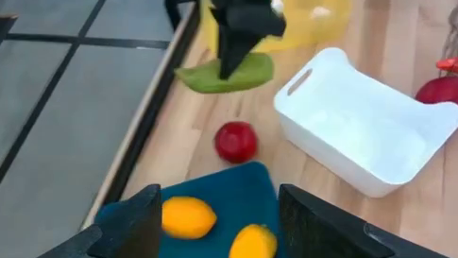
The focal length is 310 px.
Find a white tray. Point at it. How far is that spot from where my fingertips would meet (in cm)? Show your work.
Where the fingertips would meet: at (220, 200), depth ≈ 11.0 cm
White tray: at (370, 132), depth ≈ 45.5 cm
Forward = object depth − fingertip depth = 45.5 − 11.0 = 34.5 cm
Right of the fingertips ≈ 25.7 cm
Down from the fingertips ≈ -4.0 cm
Total distance = √(forward² + right² + down²) = √(34.5² + 25.7² + (-4.0)²) = 43.2 cm
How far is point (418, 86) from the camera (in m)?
0.47
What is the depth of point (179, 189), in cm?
43.7
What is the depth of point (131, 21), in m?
2.15
